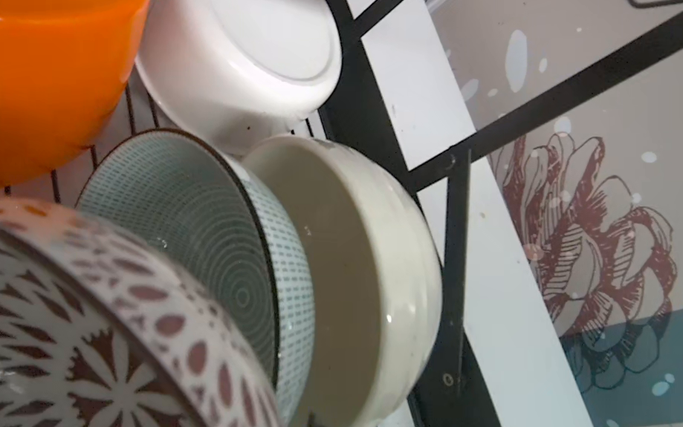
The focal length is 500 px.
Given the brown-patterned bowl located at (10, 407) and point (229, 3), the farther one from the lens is point (229, 3).
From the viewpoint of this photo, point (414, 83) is 484 millimetres away.
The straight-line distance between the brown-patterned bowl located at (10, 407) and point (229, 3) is 172 millimetres.
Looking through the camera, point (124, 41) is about 159 millimetres away.
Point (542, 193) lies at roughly 576 millimetres from the camera.
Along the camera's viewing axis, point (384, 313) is 164 millimetres out.
